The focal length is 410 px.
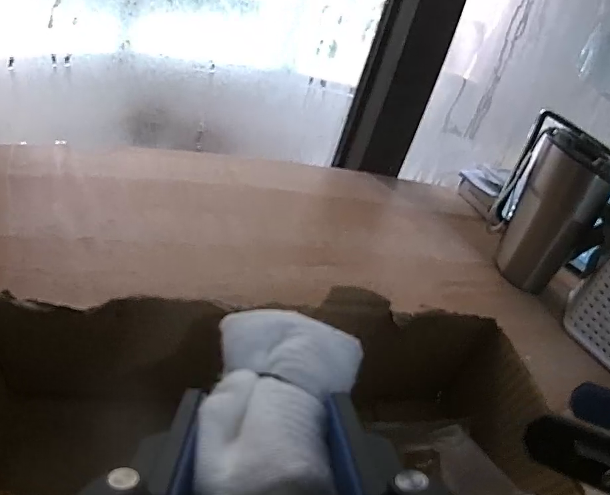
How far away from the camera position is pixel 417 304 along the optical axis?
0.32 meters

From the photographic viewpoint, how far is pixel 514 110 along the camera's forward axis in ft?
1.78

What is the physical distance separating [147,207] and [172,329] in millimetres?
195

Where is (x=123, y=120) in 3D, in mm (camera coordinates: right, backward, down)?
(-212, -441, -159)

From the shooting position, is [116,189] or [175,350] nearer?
[175,350]

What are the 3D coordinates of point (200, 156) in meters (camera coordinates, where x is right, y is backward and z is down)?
(-0.110, -0.424, -0.100)

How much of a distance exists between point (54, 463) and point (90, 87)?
41.2 centimetres

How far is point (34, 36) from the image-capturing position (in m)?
0.34

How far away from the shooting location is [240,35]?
0.42 metres

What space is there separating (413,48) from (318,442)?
1.537 feet

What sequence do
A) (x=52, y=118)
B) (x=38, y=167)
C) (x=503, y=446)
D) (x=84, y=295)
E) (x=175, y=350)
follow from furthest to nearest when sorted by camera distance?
(x=52, y=118) → (x=38, y=167) → (x=84, y=295) → (x=503, y=446) → (x=175, y=350)

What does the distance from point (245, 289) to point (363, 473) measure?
209 mm

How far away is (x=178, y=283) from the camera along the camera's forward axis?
0.26m

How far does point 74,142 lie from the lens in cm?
43.4

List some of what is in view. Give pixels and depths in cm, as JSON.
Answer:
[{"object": "rolled pale blue sock", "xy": [273, 405], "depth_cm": 10.4}]

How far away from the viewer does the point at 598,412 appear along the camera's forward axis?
0.14 metres

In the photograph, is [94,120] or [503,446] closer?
[503,446]

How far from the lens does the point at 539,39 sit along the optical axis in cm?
47.7
